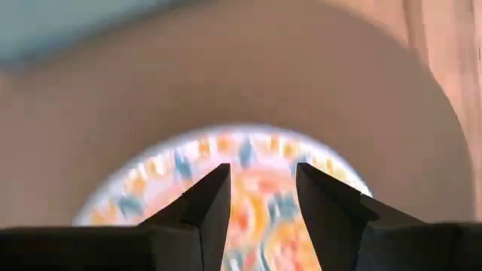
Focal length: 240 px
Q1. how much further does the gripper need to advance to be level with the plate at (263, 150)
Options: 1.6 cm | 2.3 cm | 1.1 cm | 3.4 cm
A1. 3.4 cm

